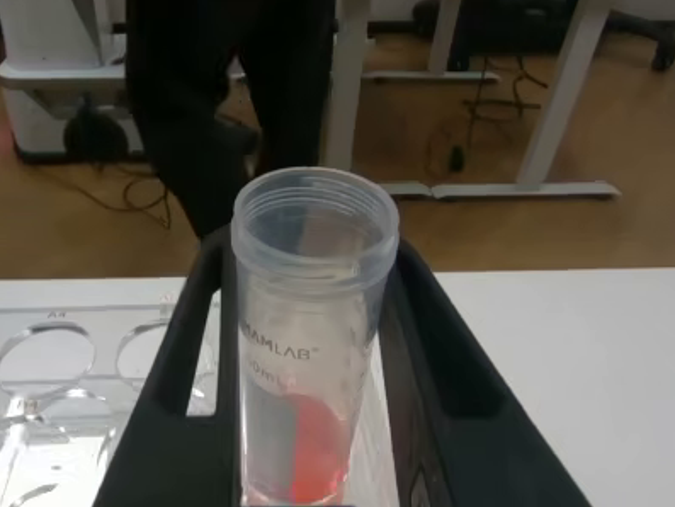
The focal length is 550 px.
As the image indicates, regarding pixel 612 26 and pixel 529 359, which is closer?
pixel 529 359

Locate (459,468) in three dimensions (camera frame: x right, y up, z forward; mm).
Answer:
(18, -32, 83)

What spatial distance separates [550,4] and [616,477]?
10.400 ft

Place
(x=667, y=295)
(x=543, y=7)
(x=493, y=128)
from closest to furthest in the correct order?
(x=667, y=295) < (x=493, y=128) < (x=543, y=7)

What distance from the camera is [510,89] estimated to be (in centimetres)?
254.5

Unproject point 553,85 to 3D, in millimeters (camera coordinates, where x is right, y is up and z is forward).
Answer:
(580, 456, 1604)

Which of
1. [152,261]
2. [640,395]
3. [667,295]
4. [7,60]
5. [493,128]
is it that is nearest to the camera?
[640,395]

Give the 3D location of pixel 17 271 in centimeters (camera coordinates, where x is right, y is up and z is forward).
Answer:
(-81.2, -4.4, 129.7)

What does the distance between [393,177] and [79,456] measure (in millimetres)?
1709

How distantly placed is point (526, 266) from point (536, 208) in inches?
12.21

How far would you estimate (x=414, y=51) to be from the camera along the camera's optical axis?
2.873 meters

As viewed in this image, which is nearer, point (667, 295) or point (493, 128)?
point (667, 295)

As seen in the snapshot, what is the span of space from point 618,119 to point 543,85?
1.280ft

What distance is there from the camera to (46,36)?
1553 millimetres

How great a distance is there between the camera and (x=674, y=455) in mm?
238

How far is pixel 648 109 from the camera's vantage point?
2.455m

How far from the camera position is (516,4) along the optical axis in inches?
114.04

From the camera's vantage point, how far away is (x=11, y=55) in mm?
1571

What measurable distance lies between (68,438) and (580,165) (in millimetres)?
2068

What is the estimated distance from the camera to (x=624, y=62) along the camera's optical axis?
2909 mm

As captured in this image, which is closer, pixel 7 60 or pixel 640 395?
pixel 640 395

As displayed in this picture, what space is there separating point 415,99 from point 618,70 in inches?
43.78

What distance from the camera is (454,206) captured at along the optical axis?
1736 millimetres
